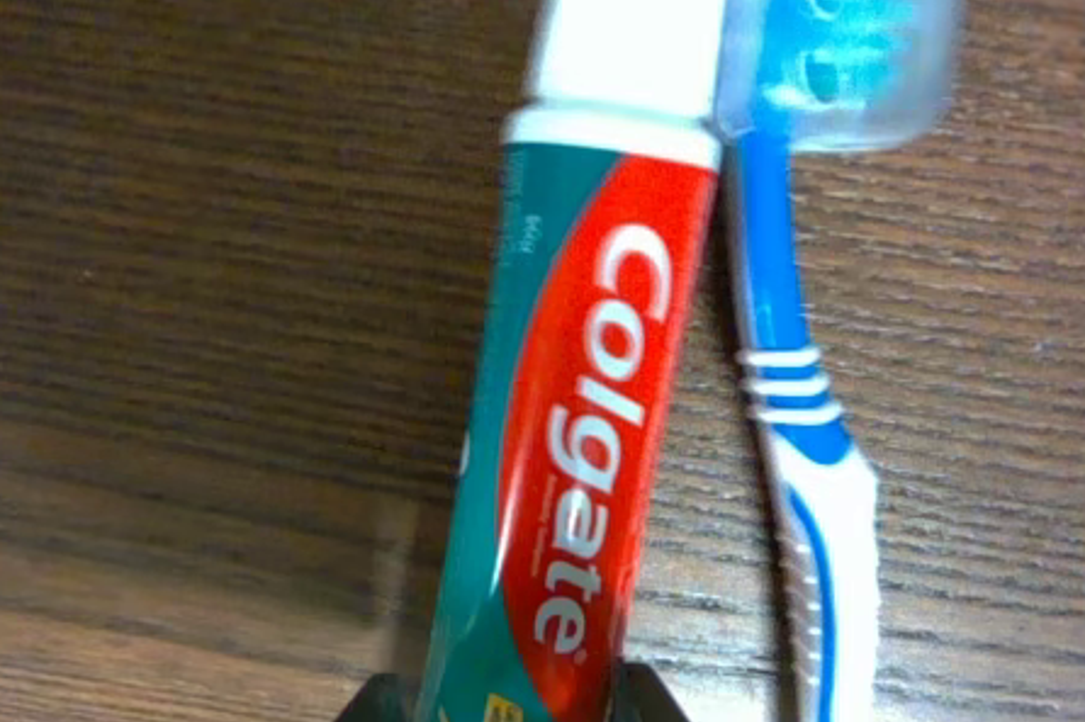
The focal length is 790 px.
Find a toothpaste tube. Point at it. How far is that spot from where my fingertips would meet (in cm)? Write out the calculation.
Where the fingertips would meet: at (475, 717), depth: about 9.5 cm
Toothpaste tube: at (611, 147), depth: about 8.1 cm
Ahead = object depth - fingertip depth = 8.1 - 9.5 = -1.4 cm
Right of the fingertips: about 1.4 cm
Down from the fingertips: about -6.4 cm
Straight-line distance = sqrt(ahead^2 + right^2 + down^2) = sqrt((-1.4)^2 + 1.4^2 + (-6.4)^2) = 6.7 cm
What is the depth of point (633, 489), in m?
0.085
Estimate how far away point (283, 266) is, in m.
0.102
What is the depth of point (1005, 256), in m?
0.099
